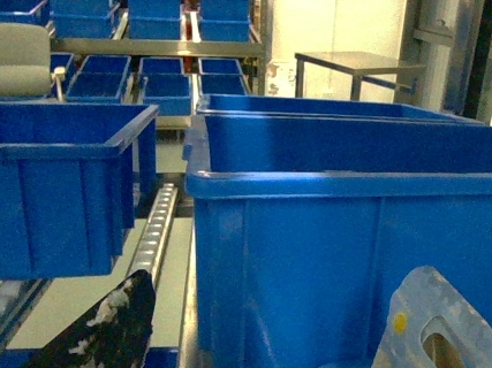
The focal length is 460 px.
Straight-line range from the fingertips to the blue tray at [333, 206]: twenty-four centimetres.
